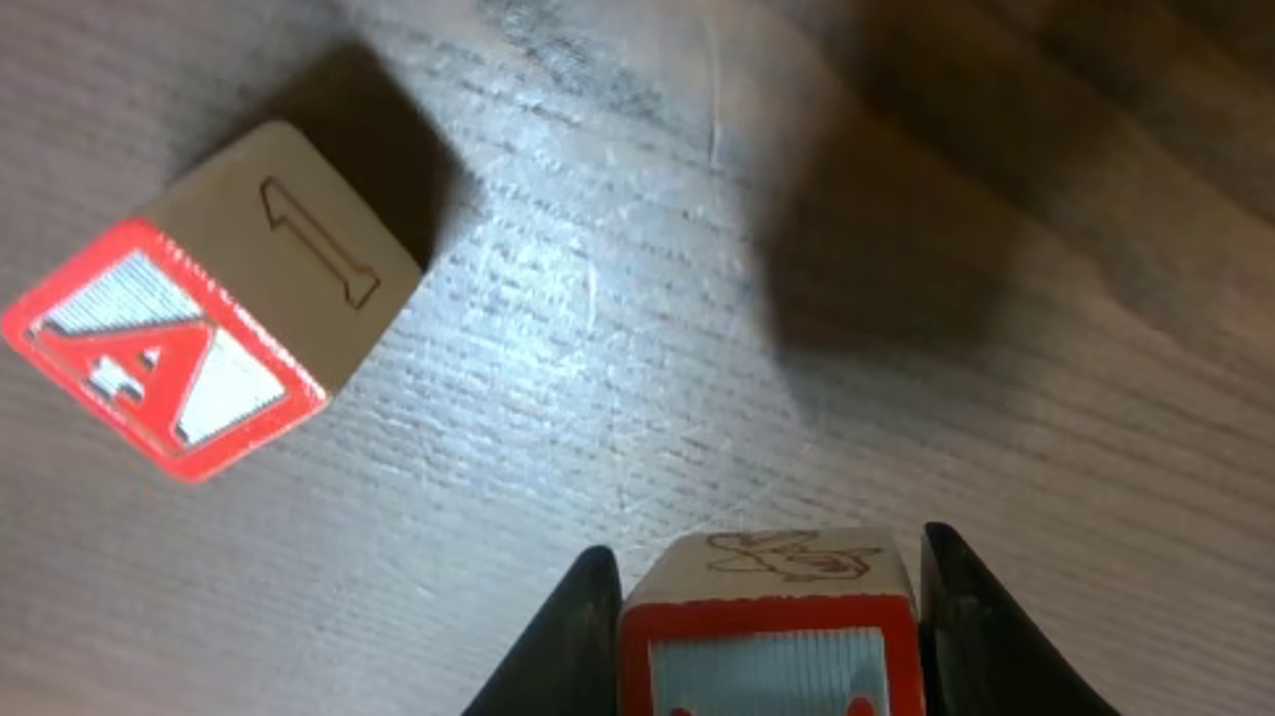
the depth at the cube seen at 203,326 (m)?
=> Approximately 0.095 m
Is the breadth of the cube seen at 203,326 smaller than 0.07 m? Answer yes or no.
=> Yes
